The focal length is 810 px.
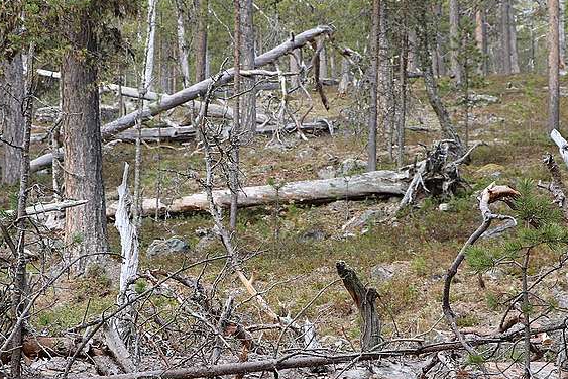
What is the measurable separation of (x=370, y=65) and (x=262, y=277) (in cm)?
912

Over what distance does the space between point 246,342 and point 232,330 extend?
0.87 m

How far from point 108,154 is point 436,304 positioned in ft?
52.1

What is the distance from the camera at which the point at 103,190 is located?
13395mm

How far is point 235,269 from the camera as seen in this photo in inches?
278

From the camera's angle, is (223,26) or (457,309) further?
(223,26)

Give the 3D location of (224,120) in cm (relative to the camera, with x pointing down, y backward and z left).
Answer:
(-86, -1017, 75)

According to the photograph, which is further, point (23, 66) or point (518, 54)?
point (518, 54)

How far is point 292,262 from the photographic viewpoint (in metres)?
13.3

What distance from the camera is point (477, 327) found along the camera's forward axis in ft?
30.7

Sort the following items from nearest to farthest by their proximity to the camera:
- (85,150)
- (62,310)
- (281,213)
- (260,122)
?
(62,310)
(85,150)
(281,213)
(260,122)

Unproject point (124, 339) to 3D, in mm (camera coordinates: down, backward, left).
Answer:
(1129, -5985, 1207)

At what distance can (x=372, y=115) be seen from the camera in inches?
742

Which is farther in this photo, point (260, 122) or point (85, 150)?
point (260, 122)

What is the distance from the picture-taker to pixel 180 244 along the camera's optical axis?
14809 mm

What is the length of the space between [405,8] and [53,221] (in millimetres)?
9768

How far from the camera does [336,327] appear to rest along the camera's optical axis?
960 cm

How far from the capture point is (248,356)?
5787 mm

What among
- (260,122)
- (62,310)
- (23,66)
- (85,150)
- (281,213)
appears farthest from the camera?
(260,122)

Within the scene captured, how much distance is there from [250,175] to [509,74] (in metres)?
19.6

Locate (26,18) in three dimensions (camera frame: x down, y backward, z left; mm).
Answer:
(-2395, -11326, 3620)

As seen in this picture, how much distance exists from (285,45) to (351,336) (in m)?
8.39

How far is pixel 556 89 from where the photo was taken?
20.6m
